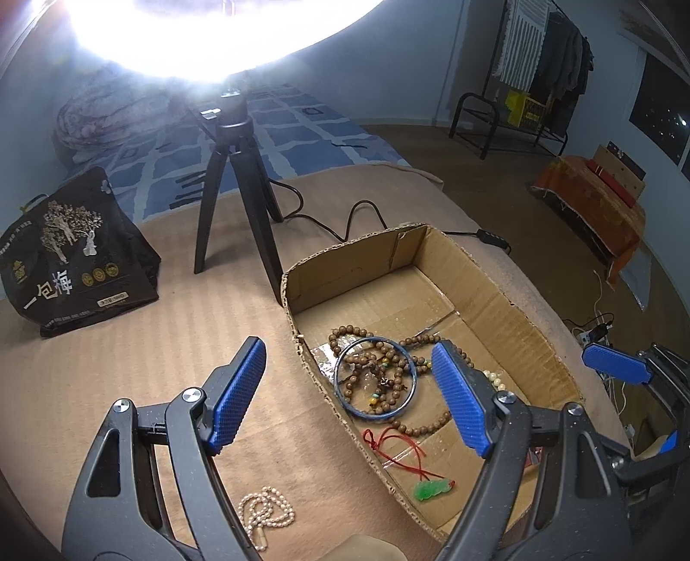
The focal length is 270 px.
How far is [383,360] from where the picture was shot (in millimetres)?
221

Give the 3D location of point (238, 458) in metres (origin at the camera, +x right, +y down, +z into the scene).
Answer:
(-0.086, 0.148, 0.161)

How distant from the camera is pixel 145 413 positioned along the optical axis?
57 mm

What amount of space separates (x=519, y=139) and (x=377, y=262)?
9.153ft

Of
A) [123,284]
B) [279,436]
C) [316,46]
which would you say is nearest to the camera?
[279,436]

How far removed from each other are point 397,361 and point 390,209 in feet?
0.773

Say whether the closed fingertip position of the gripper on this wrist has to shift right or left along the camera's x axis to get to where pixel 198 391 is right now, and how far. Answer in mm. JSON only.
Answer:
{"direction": "left", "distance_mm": 48}

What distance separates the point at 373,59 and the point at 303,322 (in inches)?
65.35

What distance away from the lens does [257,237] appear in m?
0.227

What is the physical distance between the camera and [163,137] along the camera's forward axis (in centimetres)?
57.9

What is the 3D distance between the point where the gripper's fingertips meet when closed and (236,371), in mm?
60

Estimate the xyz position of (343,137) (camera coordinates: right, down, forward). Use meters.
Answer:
(-0.007, -0.325, 0.586)

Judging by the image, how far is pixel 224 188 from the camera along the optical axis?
0.406m

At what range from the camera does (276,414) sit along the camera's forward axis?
7.50 inches

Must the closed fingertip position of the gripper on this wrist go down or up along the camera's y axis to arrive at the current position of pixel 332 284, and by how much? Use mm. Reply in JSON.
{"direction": "up", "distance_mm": 23}

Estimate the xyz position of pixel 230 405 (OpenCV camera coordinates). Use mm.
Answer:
(-37, 43, 72)

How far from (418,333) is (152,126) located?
98.4 centimetres

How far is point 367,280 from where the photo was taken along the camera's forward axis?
279mm

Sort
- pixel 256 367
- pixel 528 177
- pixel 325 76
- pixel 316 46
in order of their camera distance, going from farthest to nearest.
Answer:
pixel 528 177 > pixel 325 76 > pixel 316 46 > pixel 256 367

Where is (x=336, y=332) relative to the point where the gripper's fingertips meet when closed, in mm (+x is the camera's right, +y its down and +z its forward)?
(-8, 19, 101)

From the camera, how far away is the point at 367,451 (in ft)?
0.435

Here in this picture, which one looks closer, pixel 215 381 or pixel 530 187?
pixel 215 381

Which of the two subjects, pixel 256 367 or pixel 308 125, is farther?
pixel 308 125

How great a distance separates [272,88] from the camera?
0.980 metres

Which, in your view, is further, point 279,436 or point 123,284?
point 123,284

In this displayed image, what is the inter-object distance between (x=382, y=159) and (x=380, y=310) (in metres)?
0.377

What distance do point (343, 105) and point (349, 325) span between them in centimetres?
159.1
